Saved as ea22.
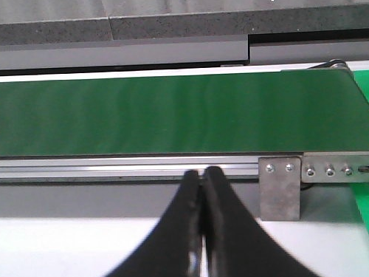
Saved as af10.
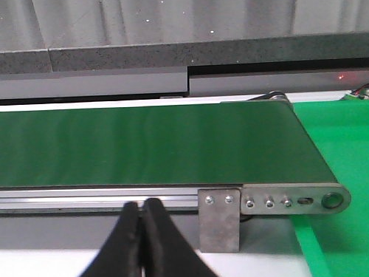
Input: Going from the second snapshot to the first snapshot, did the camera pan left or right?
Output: Left
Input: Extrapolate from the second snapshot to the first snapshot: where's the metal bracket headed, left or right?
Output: Right
